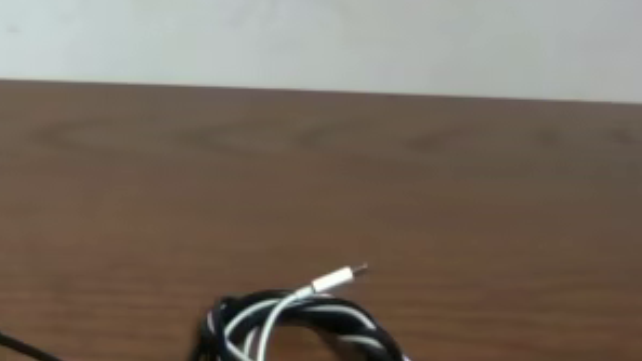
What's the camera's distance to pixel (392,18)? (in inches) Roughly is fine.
26 inches

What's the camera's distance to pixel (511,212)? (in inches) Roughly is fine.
21 inches

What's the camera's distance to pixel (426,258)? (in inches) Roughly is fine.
18 inches

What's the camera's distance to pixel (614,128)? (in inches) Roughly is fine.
29 inches

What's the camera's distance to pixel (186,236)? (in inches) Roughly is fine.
17 inches

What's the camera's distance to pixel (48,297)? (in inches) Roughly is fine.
14 inches

